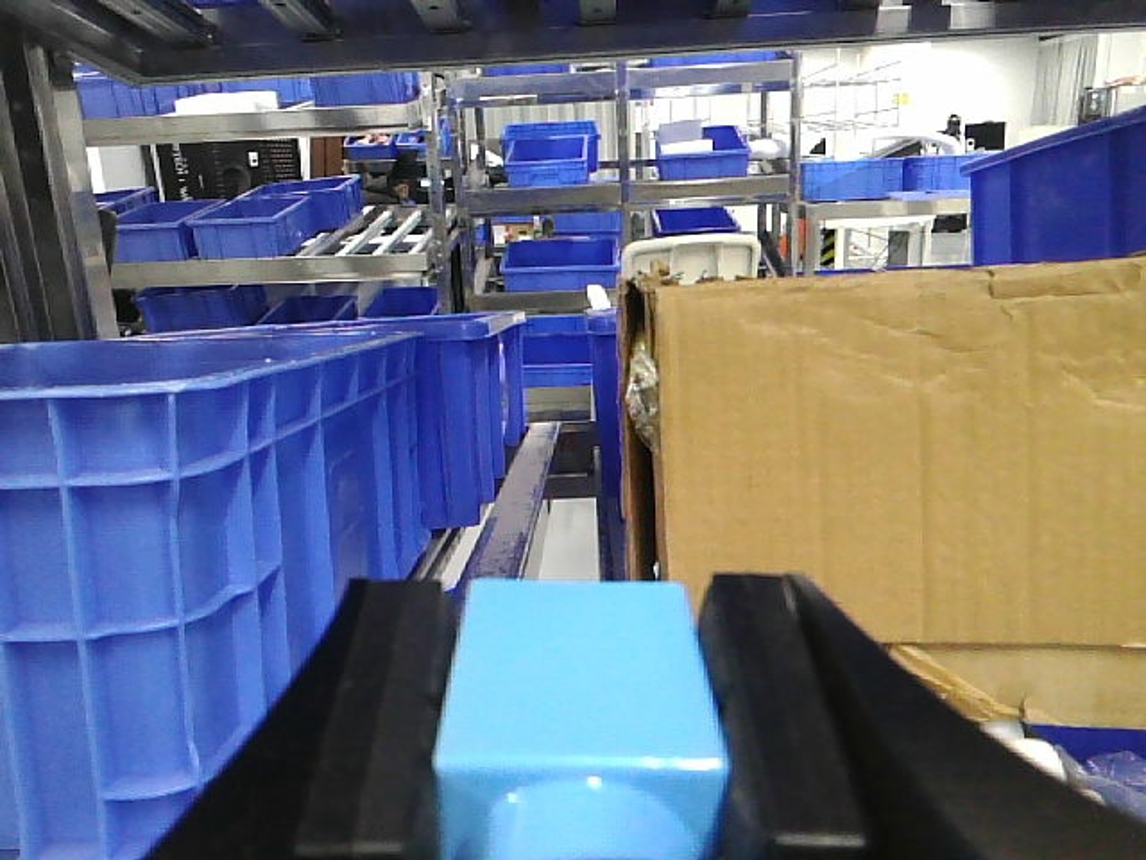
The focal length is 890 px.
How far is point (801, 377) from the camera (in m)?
0.362
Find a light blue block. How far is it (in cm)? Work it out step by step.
Pixel: (582, 719)
Opposite edges: (441, 719), (717, 719)
Size in pixels = 717 - 441 = 276 px
Real size ≈ 2.7 cm
Depth = focal length * real size / size in pixels = 890 * 2.7 / 276 = 8.7 cm
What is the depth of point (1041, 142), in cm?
83.5
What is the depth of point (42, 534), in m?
0.270
